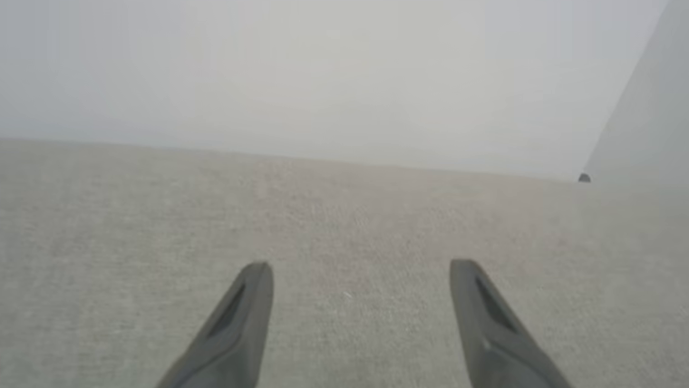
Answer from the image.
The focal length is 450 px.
Determine the distance from the spot at (393,122) to the spot at (377,296). Report lengths in millimeters.
About 390 mm.
Estimate the camera's range to the spot at (33,113). Report lengths in millimeters.
About 496 mm.
Quick one: depth of the spot at (343,232) in millimeters?
I'd estimate 259 mm.
Which is further into the scene, the spot at (72,121) or the spot at (479,305)?
The spot at (72,121) is more distant.
